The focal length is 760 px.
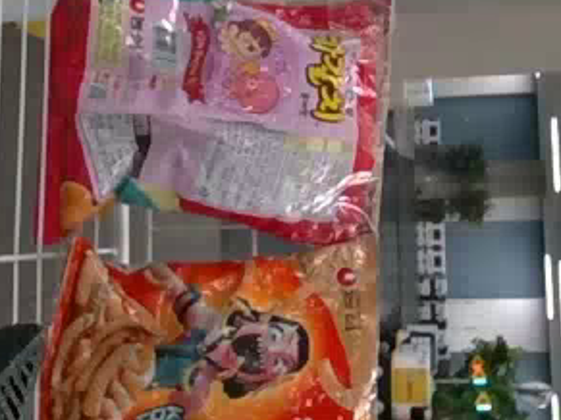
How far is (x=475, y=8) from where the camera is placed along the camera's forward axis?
1508 millimetres

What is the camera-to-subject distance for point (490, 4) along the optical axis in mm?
1484

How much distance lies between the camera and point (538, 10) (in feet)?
4.896

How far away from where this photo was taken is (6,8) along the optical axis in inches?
22.20

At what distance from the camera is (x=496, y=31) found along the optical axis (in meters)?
1.601

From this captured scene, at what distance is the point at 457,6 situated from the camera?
1506mm

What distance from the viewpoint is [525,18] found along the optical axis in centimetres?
152.6

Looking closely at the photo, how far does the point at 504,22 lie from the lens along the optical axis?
5.097 feet
